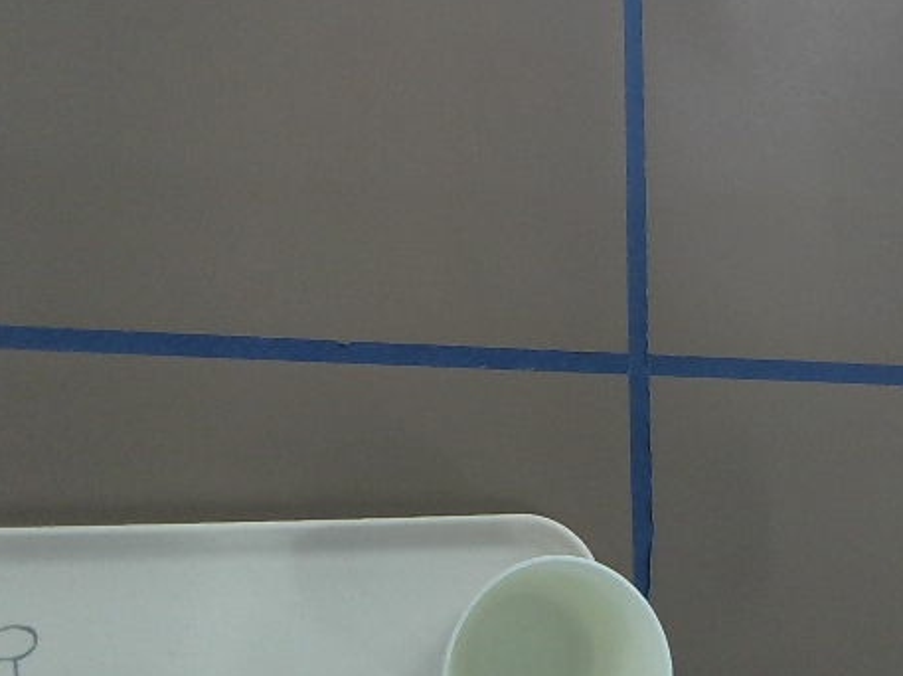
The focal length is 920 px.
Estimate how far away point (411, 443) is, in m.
0.39
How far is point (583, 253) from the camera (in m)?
0.44
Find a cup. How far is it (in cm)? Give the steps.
Position in the image: (560, 637)
Opposite edges: (453, 635), (664, 635)
Size in pixels = 664 - 453 = 211 px
True size ≈ 8.7 cm
Depth = focal length × true size / size in pixels = 920 × 8.7 / 211 = 37.9 cm
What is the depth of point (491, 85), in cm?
45.4
